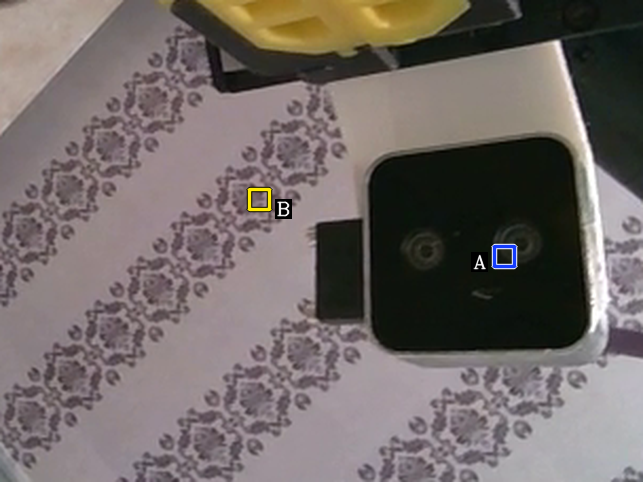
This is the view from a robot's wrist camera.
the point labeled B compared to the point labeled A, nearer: the point labeled A
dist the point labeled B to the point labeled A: 60.0 cm
